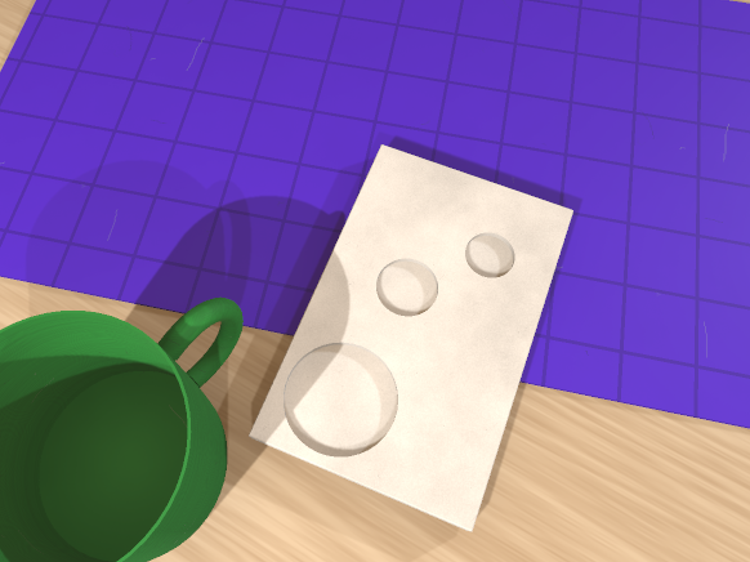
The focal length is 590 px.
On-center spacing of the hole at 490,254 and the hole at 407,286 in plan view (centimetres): 4.6
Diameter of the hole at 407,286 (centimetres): 3.1
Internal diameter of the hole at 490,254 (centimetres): 2.5
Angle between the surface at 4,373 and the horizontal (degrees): 88
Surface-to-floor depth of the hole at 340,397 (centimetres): 0.4
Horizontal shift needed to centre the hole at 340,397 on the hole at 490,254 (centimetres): 10.6
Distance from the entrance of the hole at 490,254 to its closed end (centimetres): 0.4
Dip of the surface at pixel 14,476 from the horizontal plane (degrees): 87
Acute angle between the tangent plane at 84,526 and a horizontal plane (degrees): 0
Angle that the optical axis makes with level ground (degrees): 68
